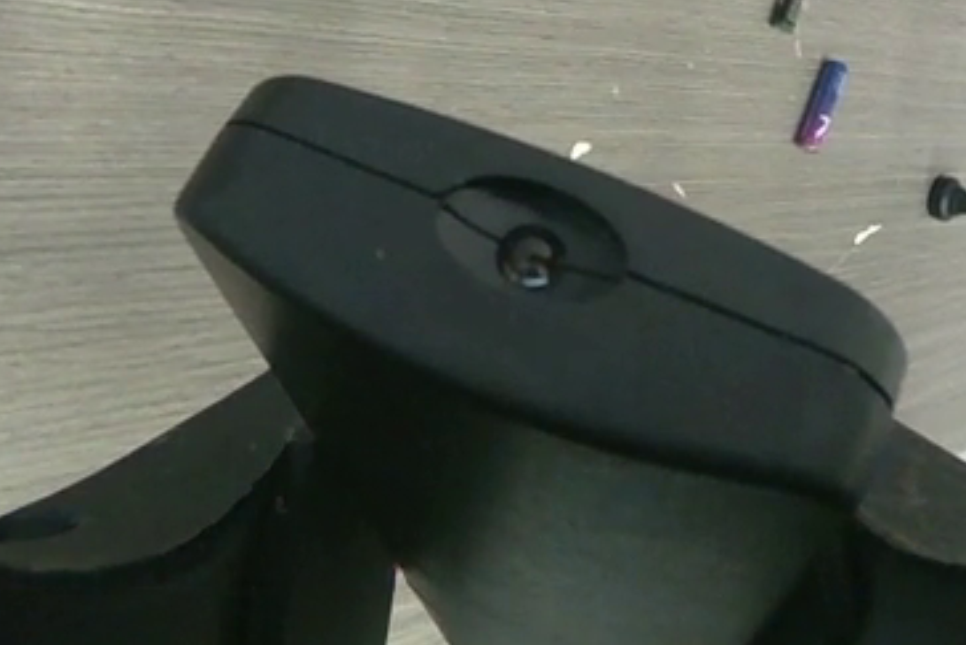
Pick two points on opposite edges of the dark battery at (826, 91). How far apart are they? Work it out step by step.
Actual size: about 4.2 cm
Endpoints: (806, 146), (837, 61)
Apparent size = sqrt((837 - 806)^2 + (146 - 61)^2) = 90 px
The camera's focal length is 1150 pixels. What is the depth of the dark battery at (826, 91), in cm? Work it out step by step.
Distance from the camera = focal length * actual size / apparent size = 1150 * 4.2 / 90 = 53.7 cm
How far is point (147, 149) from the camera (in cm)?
29.6
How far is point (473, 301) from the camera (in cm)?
7.3
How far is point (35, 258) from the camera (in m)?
0.28
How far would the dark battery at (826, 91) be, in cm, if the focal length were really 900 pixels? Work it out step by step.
Distance from the camera = focal length * actual size / apparent size = 900 * 4.2 / 90 = 42.0 cm
